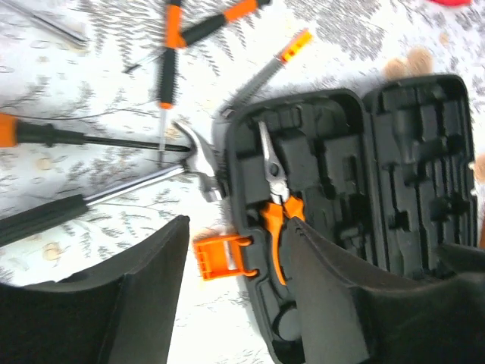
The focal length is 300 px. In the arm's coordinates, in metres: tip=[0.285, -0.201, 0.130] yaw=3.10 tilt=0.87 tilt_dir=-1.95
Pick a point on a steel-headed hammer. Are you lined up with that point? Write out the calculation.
Steel-headed hammer: pixel (198, 155)
Spot straight below the gripper: (189, 197)
Offset right in the picture ≈ 0.004 m
Offset up in the picture ≈ 0.036 m
Picture right, in the arm's axes = (cos(yaw), sin(yaw)) = (cos(3.10), sin(3.10)) = (-0.999, 0.042)
Picture up, in the arm's axes = (-sin(yaw), cos(yaw)) = (-0.042, -0.999)
Move = offset right × picture right + offset up × picture up = 0.004 × (-0.999, 0.042) + 0.036 × (-0.042, -0.999) = (-0.006, -0.036) m
Goal = tip + move = (0.285, -0.201) + (-0.006, -0.036) = (0.279, -0.237) m
Distance to move = √((-0.006)² + (-0.036)²) = 0.036 m
Lined up (within 0.02 m)? 0.036 ≥ 0.02, so no
